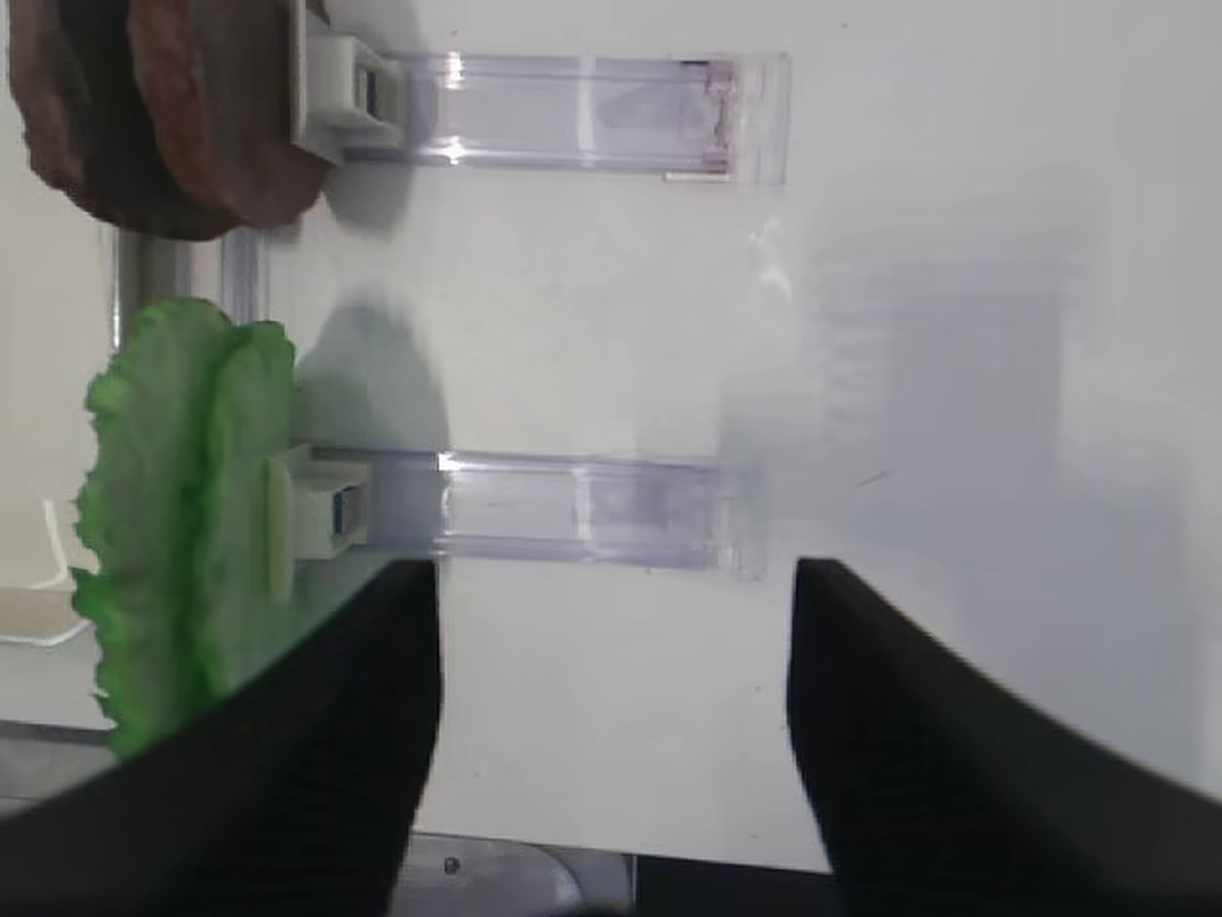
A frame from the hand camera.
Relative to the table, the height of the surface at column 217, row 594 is 3.5 inches.
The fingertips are 7.0 inches off the table.
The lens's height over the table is 11.7 inches.
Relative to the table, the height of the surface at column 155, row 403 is 4.0 inches.
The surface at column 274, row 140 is 2.0 inches above the table.
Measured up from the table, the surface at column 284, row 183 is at 1.7 inches.
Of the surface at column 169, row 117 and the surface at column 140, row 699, the surface at column 140, row 699 is higher.
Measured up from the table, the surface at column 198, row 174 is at 3.1 inches.
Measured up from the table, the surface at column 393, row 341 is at 0.0 inches.
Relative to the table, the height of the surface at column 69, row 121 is 3.3 inches.
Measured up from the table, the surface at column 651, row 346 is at 0.0 inches.
